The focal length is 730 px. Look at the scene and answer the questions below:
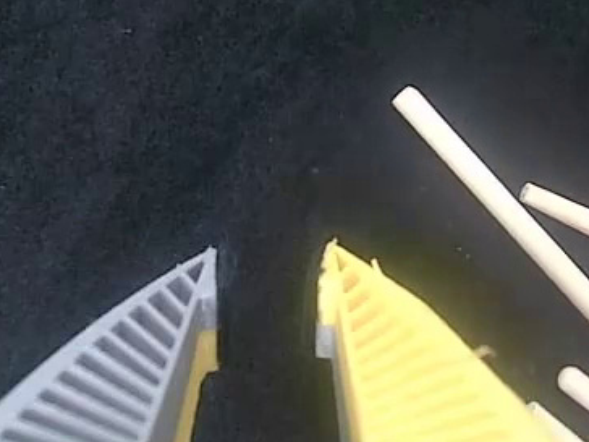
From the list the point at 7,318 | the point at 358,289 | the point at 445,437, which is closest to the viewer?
the point at 445,437

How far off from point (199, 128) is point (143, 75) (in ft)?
0.056

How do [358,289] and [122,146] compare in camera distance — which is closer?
[358,289]

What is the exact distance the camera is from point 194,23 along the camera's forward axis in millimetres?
161

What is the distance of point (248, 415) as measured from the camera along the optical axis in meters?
0.158

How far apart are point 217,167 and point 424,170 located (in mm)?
46

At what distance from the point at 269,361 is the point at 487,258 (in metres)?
0.053

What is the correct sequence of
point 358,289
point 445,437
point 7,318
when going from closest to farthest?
point 445,437 < point 358,289 < point 7,318

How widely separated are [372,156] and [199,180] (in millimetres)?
39

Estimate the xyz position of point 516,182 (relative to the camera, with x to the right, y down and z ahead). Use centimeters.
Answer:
(5.0, -0.9, 16.5)

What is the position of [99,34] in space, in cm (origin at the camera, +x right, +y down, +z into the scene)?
(-4.3, -4.1, 16.0)

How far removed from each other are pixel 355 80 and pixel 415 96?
1.4 cm

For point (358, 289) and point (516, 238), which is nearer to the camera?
point (358, 289)

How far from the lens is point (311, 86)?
0.534 feet

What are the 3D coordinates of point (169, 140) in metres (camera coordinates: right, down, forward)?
(-0.027, -0.018, 0.160)

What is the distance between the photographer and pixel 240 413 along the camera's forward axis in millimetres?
158

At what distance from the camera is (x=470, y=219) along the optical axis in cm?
16.4

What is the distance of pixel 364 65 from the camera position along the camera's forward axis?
6.45 inches

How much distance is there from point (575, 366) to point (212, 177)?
90mm

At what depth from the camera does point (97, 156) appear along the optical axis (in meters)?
0.158

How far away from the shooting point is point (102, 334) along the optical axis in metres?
0.113

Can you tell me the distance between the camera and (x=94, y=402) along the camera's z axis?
10.0 cm
